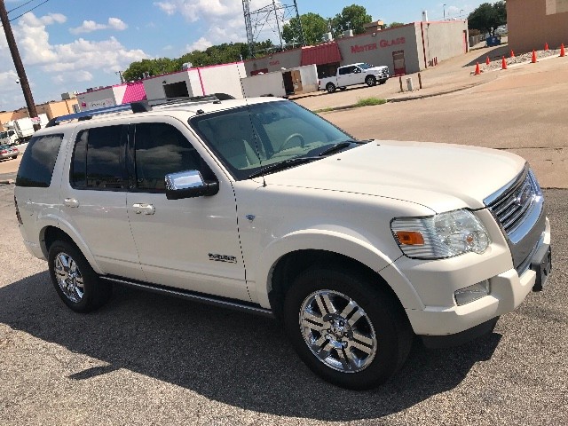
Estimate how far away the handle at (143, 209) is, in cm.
330.3
